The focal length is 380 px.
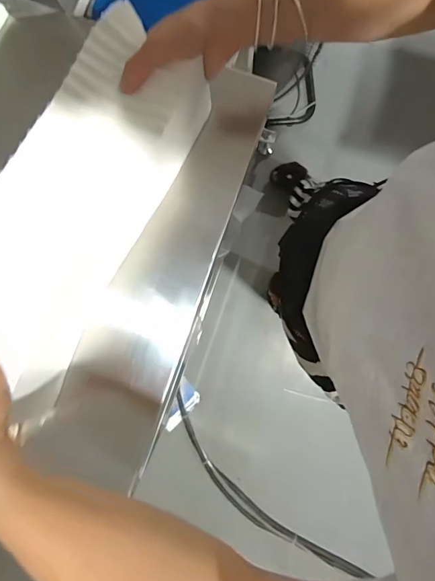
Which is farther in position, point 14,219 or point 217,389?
point 217,389

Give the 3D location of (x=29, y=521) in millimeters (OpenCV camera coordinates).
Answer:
(-124, 147, 306)

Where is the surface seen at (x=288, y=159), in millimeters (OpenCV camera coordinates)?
(281, -516, 1347)

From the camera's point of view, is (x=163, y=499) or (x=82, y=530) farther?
(x=163, y=499)

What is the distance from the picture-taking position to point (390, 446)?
21.2 centimetres

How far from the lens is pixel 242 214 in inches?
33.91

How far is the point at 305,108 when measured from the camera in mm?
1258

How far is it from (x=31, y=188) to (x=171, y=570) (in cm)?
33.9

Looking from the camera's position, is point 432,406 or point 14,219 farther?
point 14,219

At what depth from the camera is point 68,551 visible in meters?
0.303

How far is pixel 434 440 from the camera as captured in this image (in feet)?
0.631

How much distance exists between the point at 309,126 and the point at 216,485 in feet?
4.271

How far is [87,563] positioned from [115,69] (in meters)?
0.399

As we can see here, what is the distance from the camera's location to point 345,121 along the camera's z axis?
1.283m

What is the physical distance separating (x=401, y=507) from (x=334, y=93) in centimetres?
134.1

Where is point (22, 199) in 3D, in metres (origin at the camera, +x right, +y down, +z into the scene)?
(-0.190, -0.097, 0.381)

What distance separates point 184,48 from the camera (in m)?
0.316

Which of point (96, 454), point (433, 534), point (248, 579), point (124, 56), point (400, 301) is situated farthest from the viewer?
point (96, 454)

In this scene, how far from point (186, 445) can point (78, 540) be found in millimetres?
1270

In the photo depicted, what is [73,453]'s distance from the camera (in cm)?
50.2

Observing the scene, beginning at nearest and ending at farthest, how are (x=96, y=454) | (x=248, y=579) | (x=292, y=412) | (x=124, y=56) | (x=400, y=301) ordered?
(x=400, y=301) → (x=248, y=579) → (x=124, y=56) → (x=96, y=454) → (x=292, y=412)

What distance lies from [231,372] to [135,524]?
105.1cm

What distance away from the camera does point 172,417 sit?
4.614 ft
